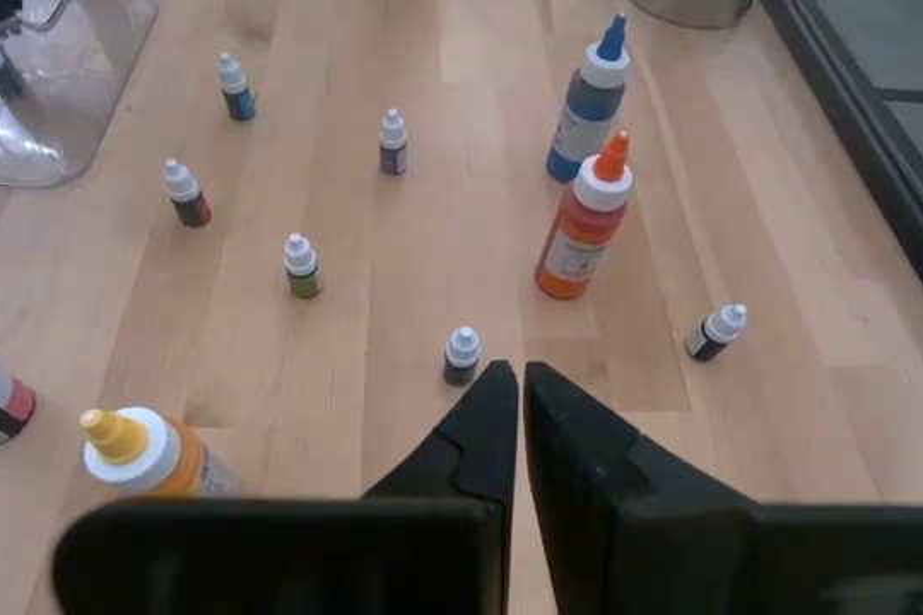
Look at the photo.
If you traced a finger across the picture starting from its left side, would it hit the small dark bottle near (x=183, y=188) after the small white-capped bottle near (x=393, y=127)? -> no
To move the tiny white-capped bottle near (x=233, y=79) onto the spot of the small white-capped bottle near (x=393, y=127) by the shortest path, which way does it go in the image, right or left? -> right
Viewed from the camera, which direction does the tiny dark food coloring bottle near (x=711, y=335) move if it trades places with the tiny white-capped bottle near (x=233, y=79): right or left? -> left
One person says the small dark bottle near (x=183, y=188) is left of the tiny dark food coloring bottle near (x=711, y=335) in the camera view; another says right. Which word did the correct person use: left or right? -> left
